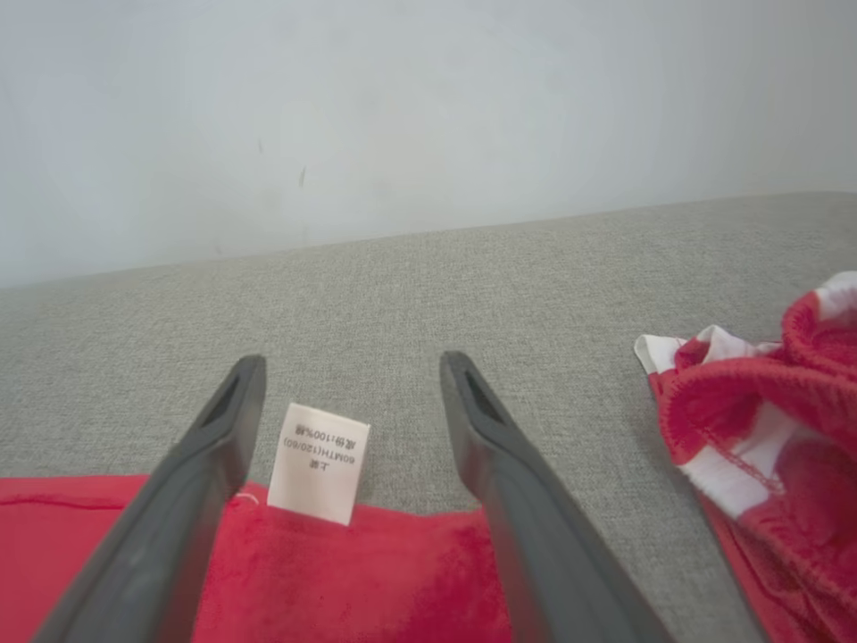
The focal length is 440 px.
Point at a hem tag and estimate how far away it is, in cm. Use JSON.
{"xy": [319, 465], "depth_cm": 13.0}
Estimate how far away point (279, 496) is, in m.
0.13
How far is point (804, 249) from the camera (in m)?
0.21
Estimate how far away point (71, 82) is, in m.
0.36
